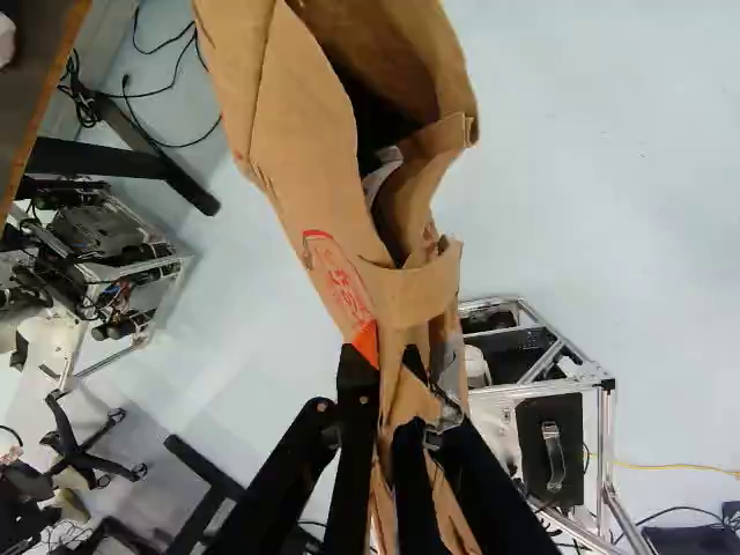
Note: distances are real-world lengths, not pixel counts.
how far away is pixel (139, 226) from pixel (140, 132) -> 0.350 meters
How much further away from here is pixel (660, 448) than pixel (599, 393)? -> 0.614 meters
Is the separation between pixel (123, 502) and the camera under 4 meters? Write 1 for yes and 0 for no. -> 1
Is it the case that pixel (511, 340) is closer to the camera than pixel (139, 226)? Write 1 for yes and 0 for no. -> 1
